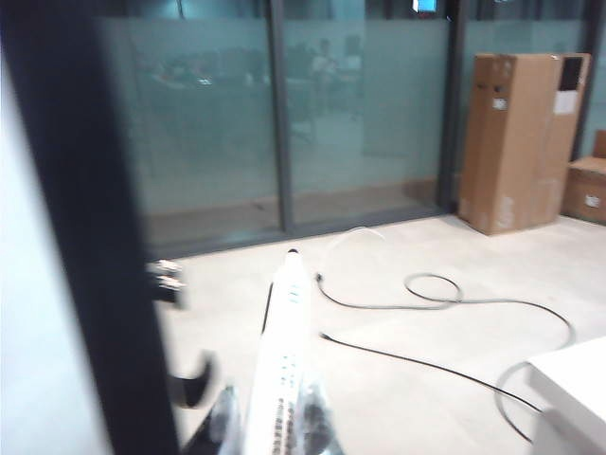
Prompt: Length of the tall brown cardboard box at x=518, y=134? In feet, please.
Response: Maybe 3.3 ft.

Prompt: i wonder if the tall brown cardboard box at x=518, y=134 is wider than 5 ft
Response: no

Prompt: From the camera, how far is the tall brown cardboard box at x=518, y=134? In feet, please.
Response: Roughly 7.8 ft.

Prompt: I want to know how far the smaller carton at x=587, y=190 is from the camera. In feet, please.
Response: Somewhere near 8.8 ft.

